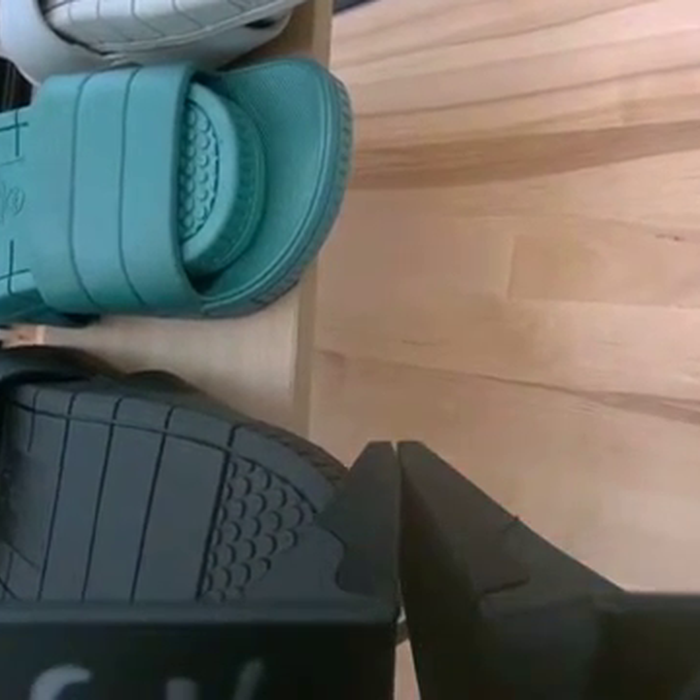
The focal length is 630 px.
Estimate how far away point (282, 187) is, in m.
0.250
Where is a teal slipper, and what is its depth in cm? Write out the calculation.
Position in the image: (135, 197)
Endpoints: (126, 69), (138, 313)
Size in the image = √((138 − 126)² + (313 − 69)²) = 244 px
Actual size ≈ 9.8 cm
Depth = focal length × actual size ÷ size in the image = 630 × 9.8 ÷ 244 = 25.3 cm
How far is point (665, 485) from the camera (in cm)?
31.1
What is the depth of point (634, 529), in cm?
31.8
